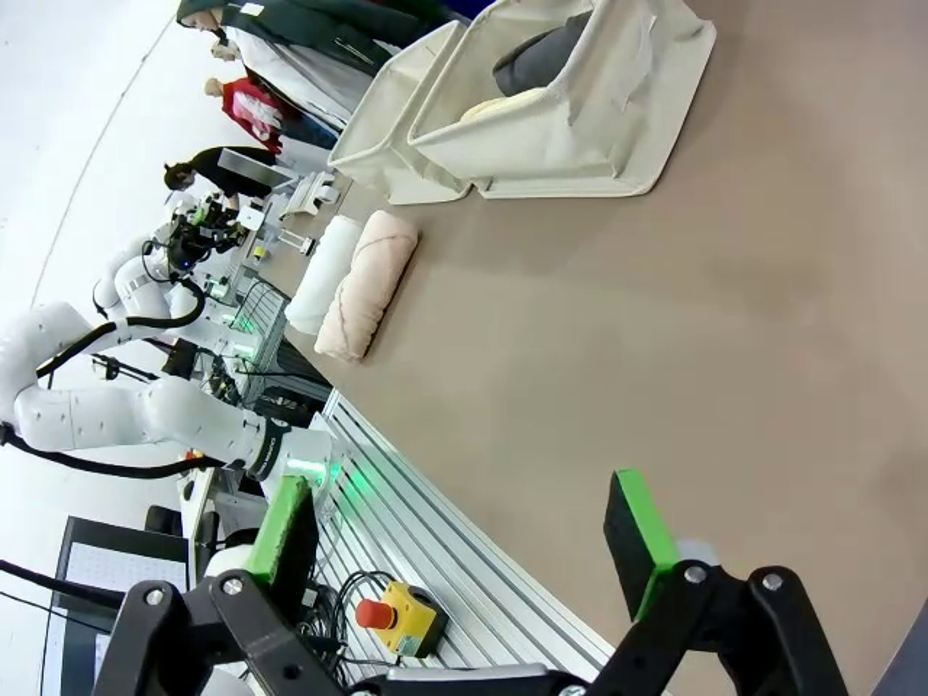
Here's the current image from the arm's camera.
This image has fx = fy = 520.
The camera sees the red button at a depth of 59.4 cm.
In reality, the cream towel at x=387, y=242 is 7.3 cm wide.
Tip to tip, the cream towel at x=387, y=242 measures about 20.6 cm.
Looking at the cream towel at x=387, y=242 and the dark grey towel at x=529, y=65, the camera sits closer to the dark grey towel.
